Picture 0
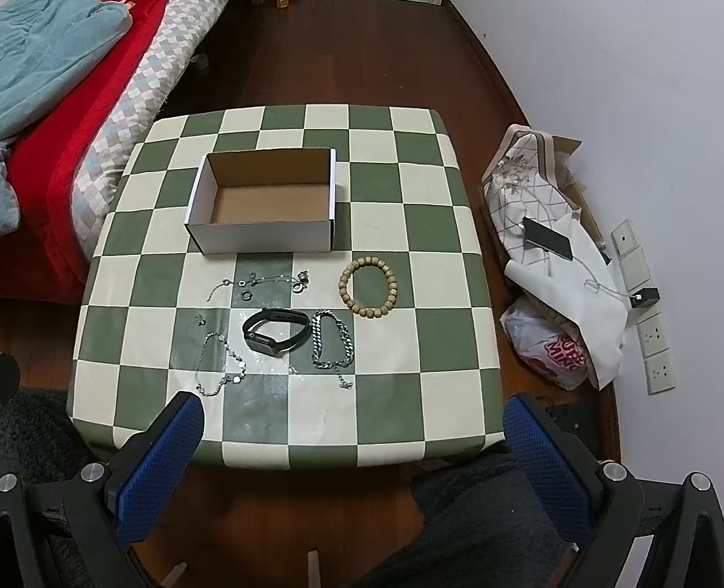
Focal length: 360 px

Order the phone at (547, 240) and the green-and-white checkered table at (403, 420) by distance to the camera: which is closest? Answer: the green-and-white checkered table
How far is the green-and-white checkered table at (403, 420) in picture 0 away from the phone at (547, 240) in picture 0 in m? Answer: approx. 0.654m
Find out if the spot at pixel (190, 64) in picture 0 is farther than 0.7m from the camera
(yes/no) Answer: yes
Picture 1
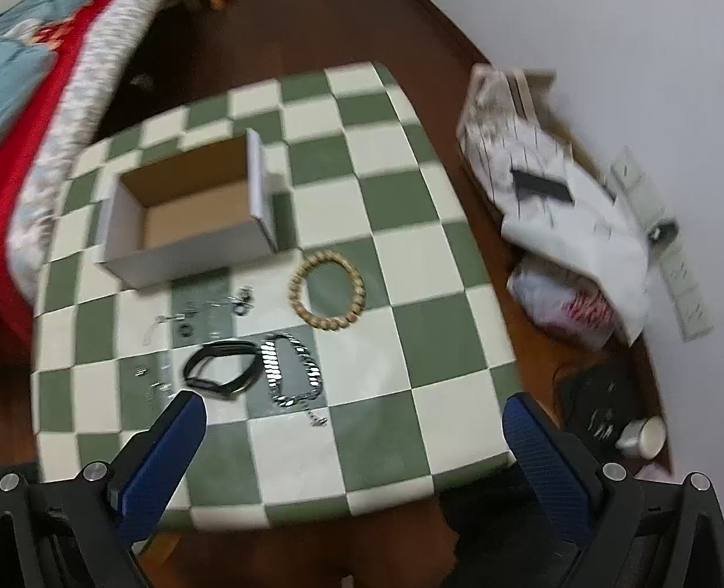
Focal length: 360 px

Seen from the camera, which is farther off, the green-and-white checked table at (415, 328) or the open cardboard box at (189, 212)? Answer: the open cardboard box
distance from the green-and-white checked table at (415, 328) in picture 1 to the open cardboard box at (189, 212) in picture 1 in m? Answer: approx. 0.295m
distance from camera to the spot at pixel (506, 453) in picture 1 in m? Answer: approx. 0.290m
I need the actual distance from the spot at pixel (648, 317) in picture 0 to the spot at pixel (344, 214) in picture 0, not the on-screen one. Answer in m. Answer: approx. 0.775m
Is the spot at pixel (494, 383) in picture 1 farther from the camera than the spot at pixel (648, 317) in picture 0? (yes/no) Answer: no
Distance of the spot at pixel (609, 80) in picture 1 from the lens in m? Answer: approx. 0.578m
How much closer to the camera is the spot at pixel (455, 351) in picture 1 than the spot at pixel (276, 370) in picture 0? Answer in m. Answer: 0.075m
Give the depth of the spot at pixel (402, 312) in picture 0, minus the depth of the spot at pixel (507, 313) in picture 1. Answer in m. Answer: -0.370m
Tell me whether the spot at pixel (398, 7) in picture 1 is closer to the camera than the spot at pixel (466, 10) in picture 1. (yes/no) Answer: no
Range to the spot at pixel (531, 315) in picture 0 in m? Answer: approx. 0.825m
